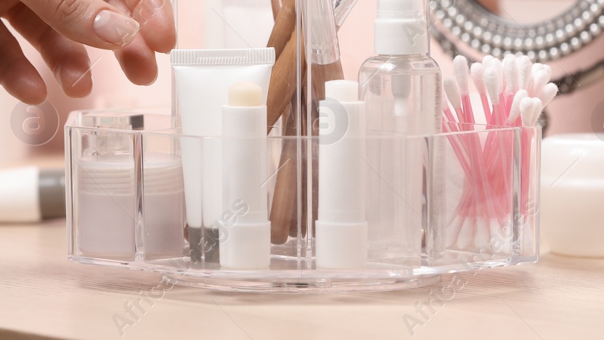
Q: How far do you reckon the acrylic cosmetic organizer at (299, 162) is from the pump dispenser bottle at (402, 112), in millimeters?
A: 44
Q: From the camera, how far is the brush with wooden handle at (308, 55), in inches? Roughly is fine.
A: 25
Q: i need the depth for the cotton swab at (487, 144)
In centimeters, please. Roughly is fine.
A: 64
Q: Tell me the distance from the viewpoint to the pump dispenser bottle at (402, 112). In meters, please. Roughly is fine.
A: 0.62
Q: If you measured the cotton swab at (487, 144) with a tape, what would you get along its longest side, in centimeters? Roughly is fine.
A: 7
